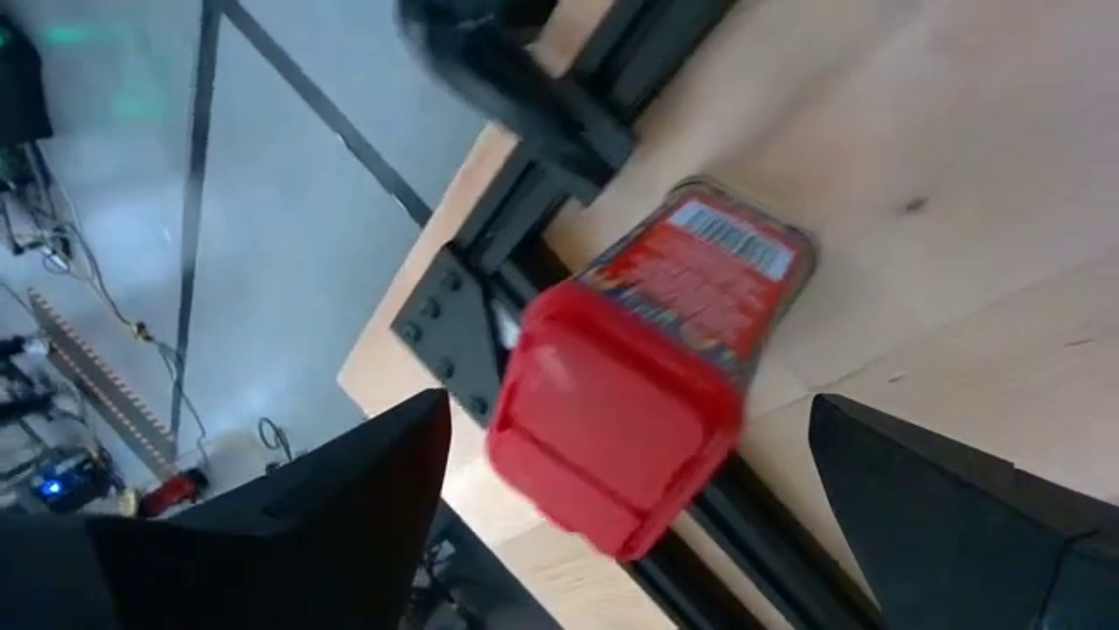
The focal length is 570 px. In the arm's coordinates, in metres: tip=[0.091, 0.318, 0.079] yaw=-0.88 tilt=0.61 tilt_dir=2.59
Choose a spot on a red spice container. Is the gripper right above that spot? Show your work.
Red spice container: pixel (647, 394)
Spot straight below the gripper: (617, 419)
Gap right in the picture ~ 0.006 m
Gap up in the picture ~ 0.009 m
Picture right, in the arm's axes = (cos(yaw), sin(yaw)) = (cos(-0.88), sin(-0.88)) = (0.637, -0.771)
Picture up, in the arm's axes = (-sin(yaw), cos(yaw)) = (0.771, 0.637)
Move = gap right * picture right + gap up * picture up = 0.006 * (0.637, -0.771) + 0.009 * (0.771, 0.637) = (0.011, 0.001) m
Target = tip + move = (0.091, 0.318) + (0.011, 0.001) = (0.102, 0.319) m
Distance to move = sqrt(0.011**2 + 0.001**2) = 0.011 m
Lined up (within 0.02 m)? 0.011 < 0.02, so yes
